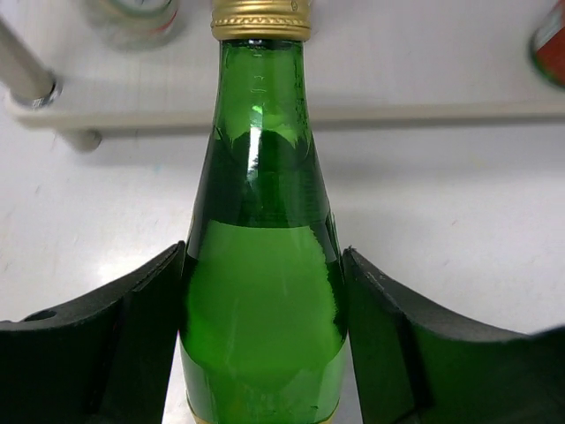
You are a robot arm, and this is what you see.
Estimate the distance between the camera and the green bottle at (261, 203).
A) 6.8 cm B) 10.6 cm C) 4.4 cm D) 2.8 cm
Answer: B
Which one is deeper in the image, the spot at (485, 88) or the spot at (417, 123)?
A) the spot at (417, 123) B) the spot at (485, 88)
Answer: A
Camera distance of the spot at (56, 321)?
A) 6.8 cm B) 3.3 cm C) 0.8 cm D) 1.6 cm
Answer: A
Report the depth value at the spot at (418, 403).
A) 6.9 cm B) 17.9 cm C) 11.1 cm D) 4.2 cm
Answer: A
